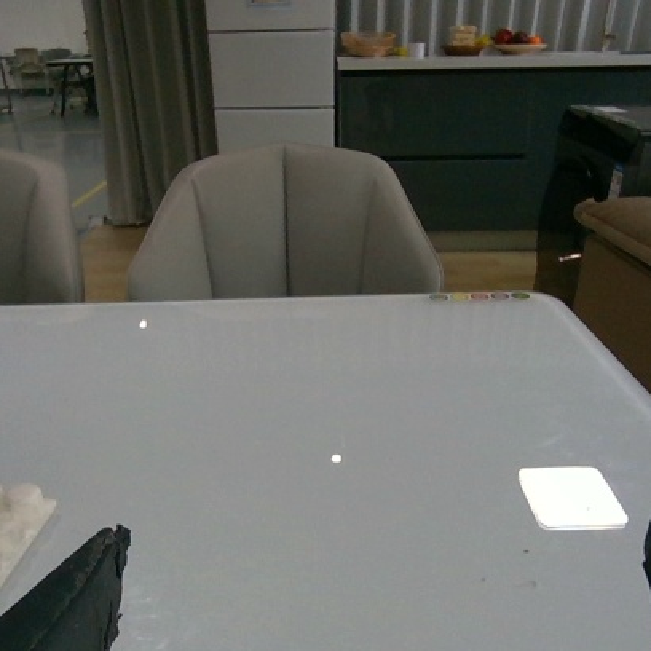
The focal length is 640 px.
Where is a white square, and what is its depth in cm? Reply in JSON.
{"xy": [568, 495], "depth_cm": 51.6}
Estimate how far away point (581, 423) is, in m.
0.610
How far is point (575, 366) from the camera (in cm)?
71.0
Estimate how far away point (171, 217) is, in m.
0.960
